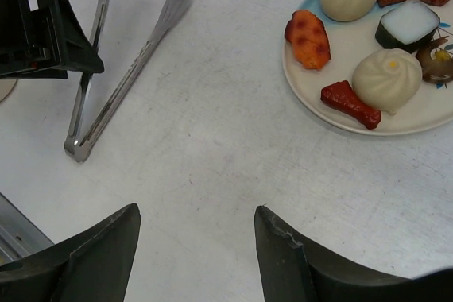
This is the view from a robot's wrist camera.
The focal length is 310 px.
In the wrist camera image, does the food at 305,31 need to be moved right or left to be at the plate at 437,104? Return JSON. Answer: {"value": "right"}
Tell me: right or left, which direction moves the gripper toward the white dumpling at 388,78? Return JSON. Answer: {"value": "right"}
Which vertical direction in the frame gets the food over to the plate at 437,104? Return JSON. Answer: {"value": "down"}
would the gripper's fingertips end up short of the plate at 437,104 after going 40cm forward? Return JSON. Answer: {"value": false}
